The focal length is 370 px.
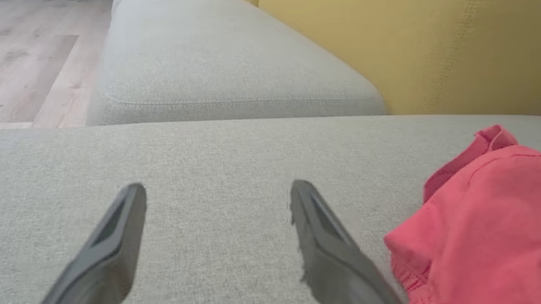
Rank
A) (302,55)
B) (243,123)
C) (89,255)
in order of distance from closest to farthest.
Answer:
(89,255) → (243,123) → (302,55)

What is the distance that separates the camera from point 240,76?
678mm

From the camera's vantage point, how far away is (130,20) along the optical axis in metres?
1.01

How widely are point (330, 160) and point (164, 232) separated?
19.4 cm

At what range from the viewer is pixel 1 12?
252.6 centimetres

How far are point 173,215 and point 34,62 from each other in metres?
1.82

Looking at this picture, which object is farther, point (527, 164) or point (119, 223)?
point (527, 164)

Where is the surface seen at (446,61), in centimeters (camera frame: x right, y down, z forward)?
(30.5, -15.8, 69.3)

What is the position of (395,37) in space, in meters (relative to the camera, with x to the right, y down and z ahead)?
(0.247, -0.230, 0.780)

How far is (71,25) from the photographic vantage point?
7.665 feet

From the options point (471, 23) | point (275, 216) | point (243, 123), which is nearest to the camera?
point (275, 216)

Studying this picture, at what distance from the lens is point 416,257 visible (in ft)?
0.77

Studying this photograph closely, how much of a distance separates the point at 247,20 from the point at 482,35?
61.6 cm

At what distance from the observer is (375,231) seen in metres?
0.30

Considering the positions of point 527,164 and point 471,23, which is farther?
point 471,23

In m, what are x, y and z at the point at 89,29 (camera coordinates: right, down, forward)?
(-1.202, -0.824, 2.314)

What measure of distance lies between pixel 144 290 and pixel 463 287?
18.2 centimetres

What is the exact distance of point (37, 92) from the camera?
135.8 centimetres

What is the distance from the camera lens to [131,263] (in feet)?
0.27

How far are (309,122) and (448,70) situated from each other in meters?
0.35

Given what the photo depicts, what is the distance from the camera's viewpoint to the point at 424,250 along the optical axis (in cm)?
23.2

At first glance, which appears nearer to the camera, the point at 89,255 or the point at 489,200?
the point at 89,255

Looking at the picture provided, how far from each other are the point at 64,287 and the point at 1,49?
226.6cm
